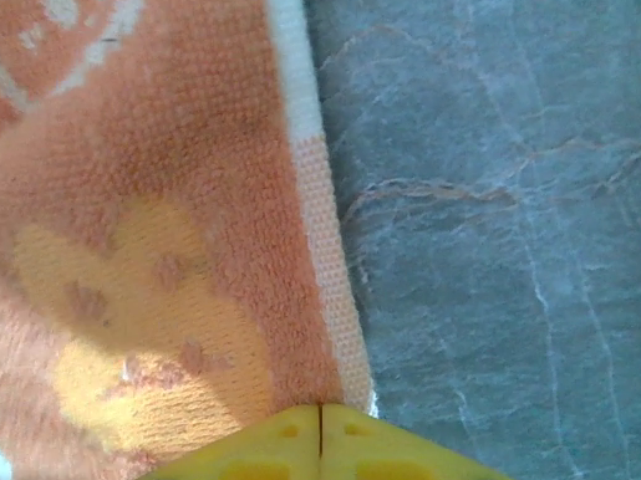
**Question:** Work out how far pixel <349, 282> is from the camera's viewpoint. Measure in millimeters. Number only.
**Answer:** 87

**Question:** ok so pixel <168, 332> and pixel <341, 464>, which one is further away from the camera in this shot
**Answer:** pixel <168, 332>

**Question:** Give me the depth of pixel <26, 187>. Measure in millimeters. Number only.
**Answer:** 88

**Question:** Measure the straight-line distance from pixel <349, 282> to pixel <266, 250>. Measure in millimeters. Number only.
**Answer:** 16

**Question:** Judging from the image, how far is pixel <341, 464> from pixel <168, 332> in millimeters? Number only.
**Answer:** 43

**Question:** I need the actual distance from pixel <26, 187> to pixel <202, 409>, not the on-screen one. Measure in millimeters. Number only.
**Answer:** 53

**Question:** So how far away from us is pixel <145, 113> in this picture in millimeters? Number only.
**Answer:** 83

